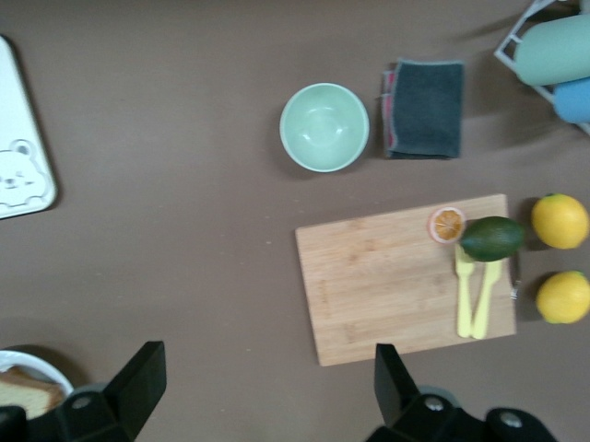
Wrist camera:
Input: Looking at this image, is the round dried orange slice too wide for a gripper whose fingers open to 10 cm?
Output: no
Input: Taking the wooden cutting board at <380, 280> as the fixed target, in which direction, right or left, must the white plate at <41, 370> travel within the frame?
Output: right
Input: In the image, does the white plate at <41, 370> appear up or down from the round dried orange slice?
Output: down
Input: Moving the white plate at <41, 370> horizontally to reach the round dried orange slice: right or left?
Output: right
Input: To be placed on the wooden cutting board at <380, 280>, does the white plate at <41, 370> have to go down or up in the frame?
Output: up
